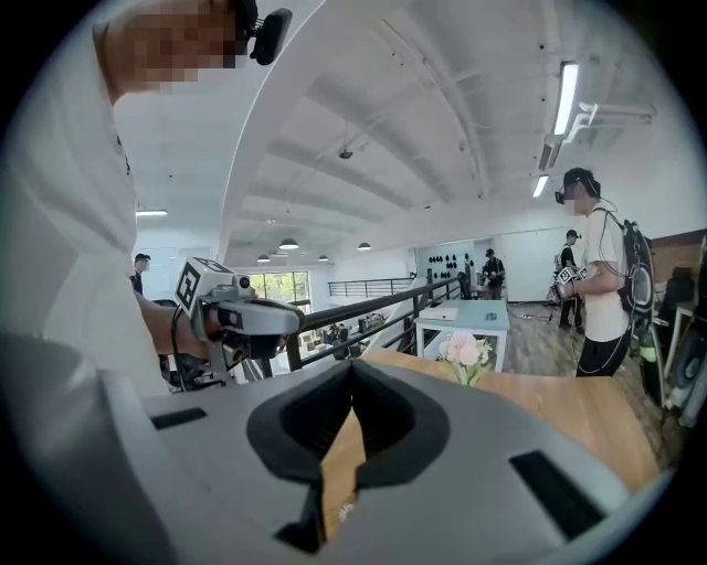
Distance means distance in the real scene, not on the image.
Judging from the image, how far is point [425, 362] from point [309, 140]? 3.61 m
I want the depth gap: how far behind point [425, 362] is point [425, 260]? 5.96 m
Between point [410, 255] and point [425, 260], what's the distance? 0.72 m
From the camera, how far is point [309, 140]? 2.49 m
Next, the distance between point [458, 142] and point [307, 258]. 6.64 m
